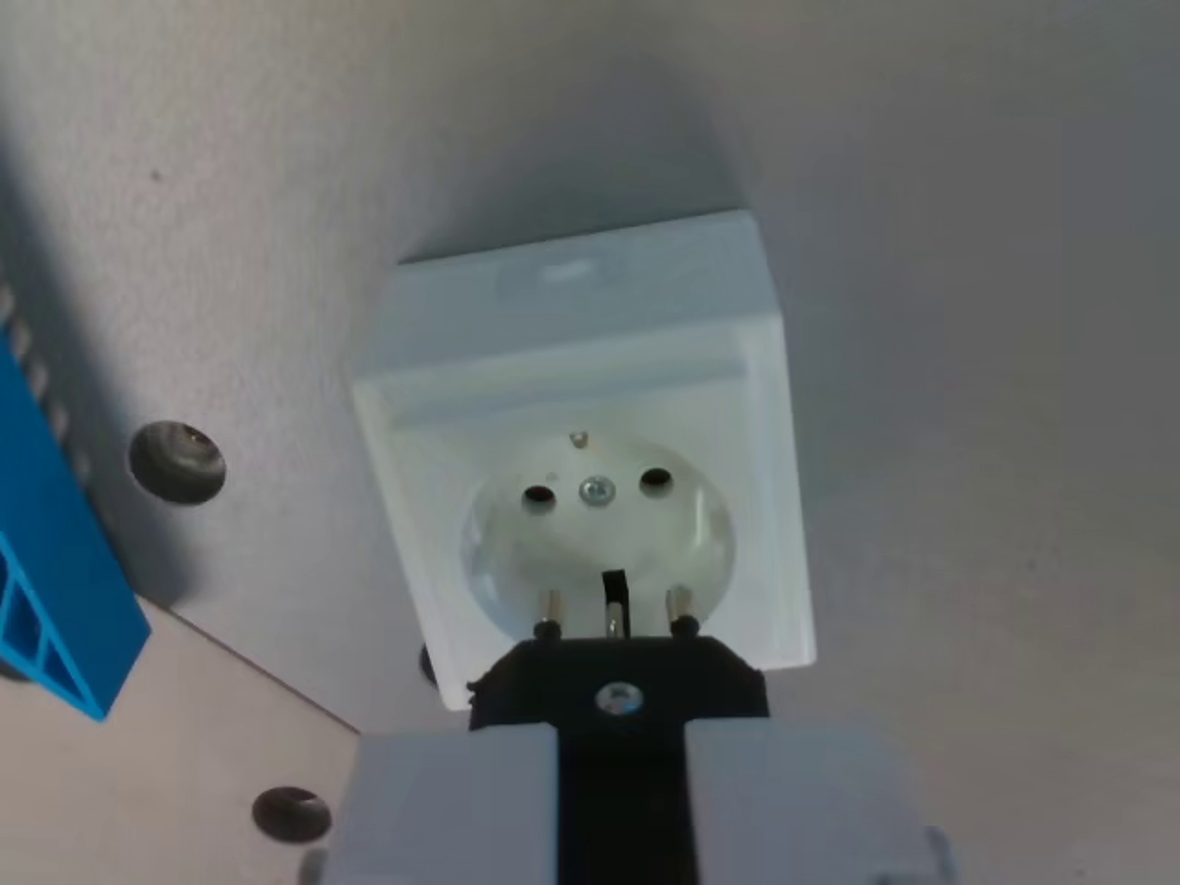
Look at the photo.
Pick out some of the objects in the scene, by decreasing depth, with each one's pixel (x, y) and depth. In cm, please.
blue plastic part: [70, 620], 19.9 cm
white power socket: [539, 421], 15.5 cm

